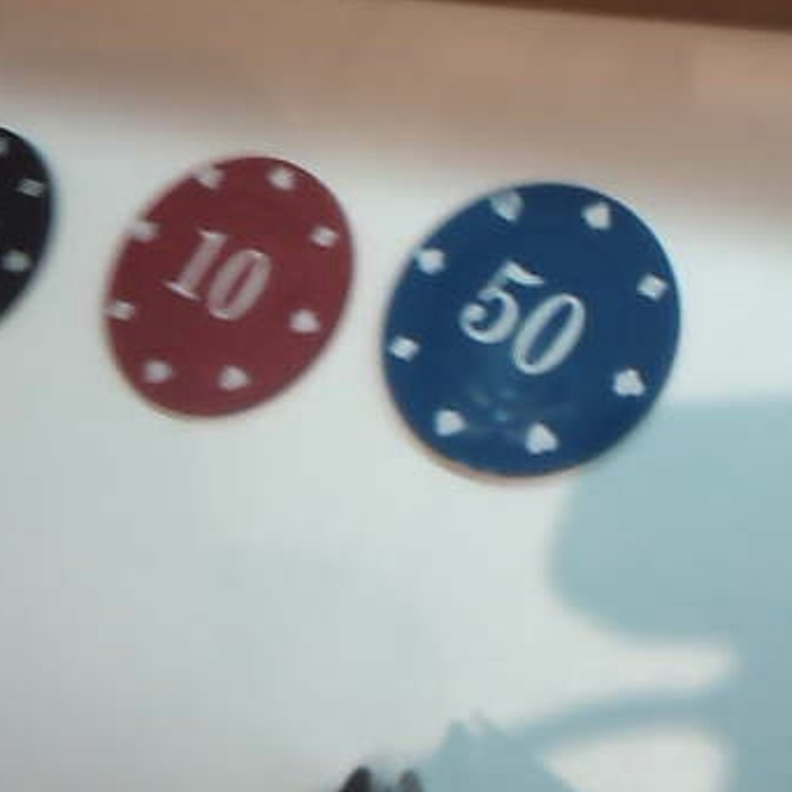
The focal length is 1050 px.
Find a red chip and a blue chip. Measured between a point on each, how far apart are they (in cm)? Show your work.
Red chip: at (228, 284), depth ≈ 14.7 cm
Blue chip: at (533, 319), depth ≈ 13.1 cm
Difference across the image ≈ 4.2 cm
Depth difference = 14.7 − 13.1 = 1.6 cm
Total distance = √(difference across the image² + depth difference²) = √(4.2² + 1.6²) = 4.5 cm
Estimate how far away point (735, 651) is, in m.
0.113
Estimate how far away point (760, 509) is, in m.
0.117
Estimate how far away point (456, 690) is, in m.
0.121
